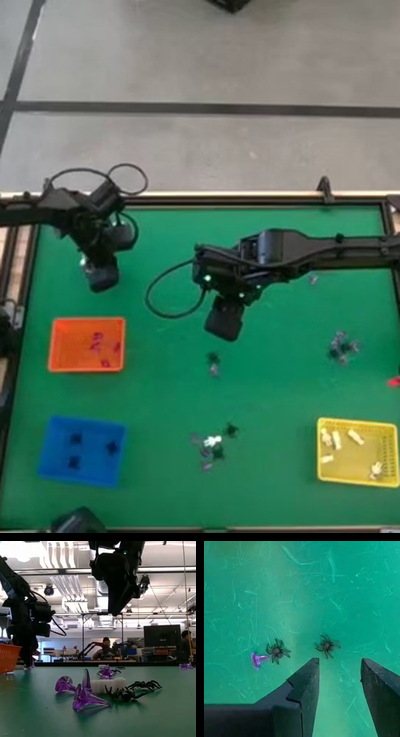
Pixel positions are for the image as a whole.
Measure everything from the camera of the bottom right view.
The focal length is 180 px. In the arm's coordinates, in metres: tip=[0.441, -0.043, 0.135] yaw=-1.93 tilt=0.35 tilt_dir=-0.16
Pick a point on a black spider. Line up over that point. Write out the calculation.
Black spider: at (326, 645)
Where the gripper would land: (342, 651)
Gap right in the picture ~ -0.022 m
Gap up in the picture ~ 0.008 m
Picture right, in the arm's axes = (cos(yaw), sin(yaw)) = (cos(-1.93), sin(-1.93)) = (-0.352, -0.936)
Picture up, in the arm's axes = (-sin(yaw), cos(yaw)) = (0.936, -0.352)
Move = gap right * picture right + gap up * picture up = -0.022 * (-0.352, -0.936) + 0.008 * (0.936, -0.352) = (0.015, 0.018) m
Target = tip + move = (0.441, -0.043) + (0.015, 0.018) = (0.456, -0.025) m
Distance to move = sqrt(0.015**2 + 0.018**2) = 0.023 m
Lined up already (within 0.02 m)? 0.023 >= 0.02, so no
